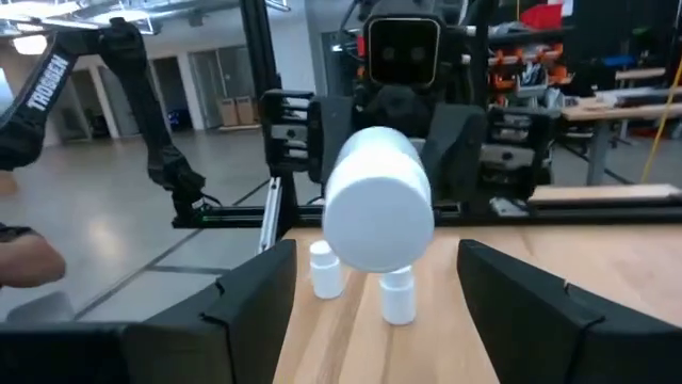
Question: Quick sanity check: is the bottle at (x=325, y=265) closer than 30 inches to the end effector tips? Return JSON.
Answer: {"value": true}

Question: Looking at this frame, how far are the fingertips from the white cap at (x=377, y=219)? Use inches. Return JSON.
Answer: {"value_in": 0.6}

